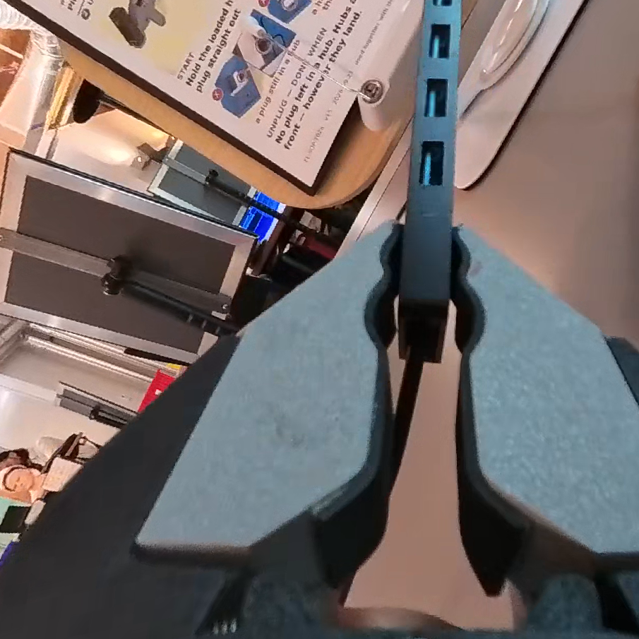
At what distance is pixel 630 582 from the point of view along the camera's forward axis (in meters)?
0.058

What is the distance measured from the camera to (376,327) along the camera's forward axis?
0.335 ft

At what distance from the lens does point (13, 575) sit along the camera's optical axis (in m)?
0.071

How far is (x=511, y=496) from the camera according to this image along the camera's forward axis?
0.068 m

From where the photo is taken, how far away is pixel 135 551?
71 millimetres

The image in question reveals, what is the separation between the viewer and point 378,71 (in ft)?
0.882

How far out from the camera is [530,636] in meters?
0.052

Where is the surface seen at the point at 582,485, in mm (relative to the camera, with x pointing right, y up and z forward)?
(34, -21, 67)

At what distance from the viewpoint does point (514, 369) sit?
85mm

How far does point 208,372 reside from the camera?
93 millimetres
